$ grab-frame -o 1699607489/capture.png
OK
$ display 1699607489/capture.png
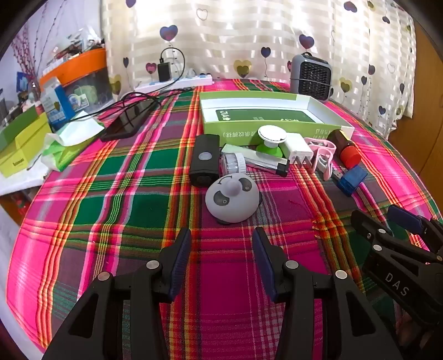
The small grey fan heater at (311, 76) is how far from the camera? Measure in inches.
From the viewpoint of this photo, the small grey fan heater at (311, 76) is 12.3 inches away.
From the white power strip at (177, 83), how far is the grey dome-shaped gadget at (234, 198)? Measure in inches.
The actual distance between the white power strip at (177, 83) and the grey dome-shaped gadget at (234, 198) is close to 18.9 inches.
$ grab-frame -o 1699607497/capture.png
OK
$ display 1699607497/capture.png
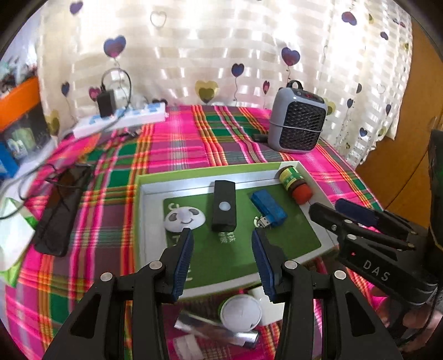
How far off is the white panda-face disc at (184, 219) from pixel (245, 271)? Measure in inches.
The segment joining pixel (245, 271) and the white panda-face disc at (184, 219) has a length of 3.3 inches.
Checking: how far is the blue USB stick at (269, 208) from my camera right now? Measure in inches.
The camera is separated from the blue USB stick at (269, 208) by 8.0 inches.
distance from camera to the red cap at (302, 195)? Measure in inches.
Relative to the camera, the red cap at (302, 195) sits at a depth of 8.6 inches.
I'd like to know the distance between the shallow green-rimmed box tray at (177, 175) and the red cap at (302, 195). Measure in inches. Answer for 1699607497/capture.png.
Measured in 3D, the distance from the shallow green-rimmed box tray at (177, 175) to the red cap at (302, 195) is 6.7 inches.
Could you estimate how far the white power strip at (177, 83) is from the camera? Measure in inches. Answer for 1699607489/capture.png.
The picture puts the white power strip at (177, 83) at a depth of 17.5 inches.
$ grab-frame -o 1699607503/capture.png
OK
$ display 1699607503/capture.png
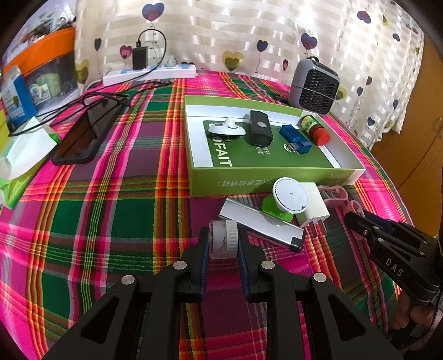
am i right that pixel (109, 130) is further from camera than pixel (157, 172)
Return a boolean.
true
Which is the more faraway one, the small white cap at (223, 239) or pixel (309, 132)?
Of the small white cap at (223, 239) and pixel (309, 132), the more distant from the viewpoint is pixel (309, 132).
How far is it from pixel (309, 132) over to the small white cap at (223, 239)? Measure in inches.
distance from pixel (309, 132) to the small white cap at (223, 239) is roughly 9.5 inches
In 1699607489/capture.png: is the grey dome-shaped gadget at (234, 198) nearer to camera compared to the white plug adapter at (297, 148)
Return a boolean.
true
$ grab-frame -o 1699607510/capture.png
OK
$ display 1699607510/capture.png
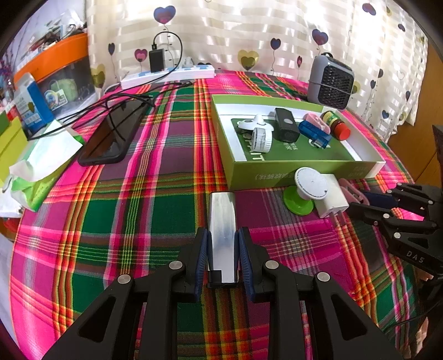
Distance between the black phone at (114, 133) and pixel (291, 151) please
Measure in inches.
distance from the black phone at (114, 133) to pixel (291, 151) is roughly 9.4 inches
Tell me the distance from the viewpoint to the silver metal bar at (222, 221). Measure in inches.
The silver metal bar at (222, 221) has a depth from the camera of 4.9 inches.
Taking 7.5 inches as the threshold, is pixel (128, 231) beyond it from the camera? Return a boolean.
false
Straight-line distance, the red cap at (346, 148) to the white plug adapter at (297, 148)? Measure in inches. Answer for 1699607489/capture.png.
The estimated distance from the white plug adapter at (297, 148) to the red cap at (346, 148) is 3.1 inches.
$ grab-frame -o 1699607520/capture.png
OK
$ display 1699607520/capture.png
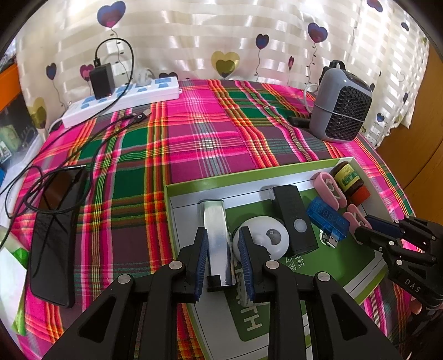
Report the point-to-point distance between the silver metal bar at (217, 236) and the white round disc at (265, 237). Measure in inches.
The Euclidean distance from the silver metal bar at (217, 236) to the white round disc at (265, 237) measures 1.5 inches.
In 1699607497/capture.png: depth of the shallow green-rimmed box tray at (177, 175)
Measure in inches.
The distance between the lens and the shallow green-rimmed box tray at (177, 175) is 8.1 inches.
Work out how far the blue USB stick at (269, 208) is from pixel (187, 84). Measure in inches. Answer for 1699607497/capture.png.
A straight line from the blue USB stick at (269, 208) to pixel (187, 84) would be 16.0 inches long.
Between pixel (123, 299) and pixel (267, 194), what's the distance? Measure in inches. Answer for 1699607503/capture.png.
As the crow flies, pixel (123, 299) to pixel (267, 194) is 5.8 inches.
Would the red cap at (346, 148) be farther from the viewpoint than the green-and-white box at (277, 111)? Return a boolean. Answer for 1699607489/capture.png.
false
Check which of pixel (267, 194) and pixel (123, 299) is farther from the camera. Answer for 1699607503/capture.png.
Checking pixel (267, 194) against pixel (123, 299), the farther from the camera turns out to be pixel (267, 194).
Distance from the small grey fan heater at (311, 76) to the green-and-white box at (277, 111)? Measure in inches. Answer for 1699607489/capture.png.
The direct distance between the green-and-white box at (277, 111) and the small grey fan heater at (311, 76) works out to 6.8 inches.
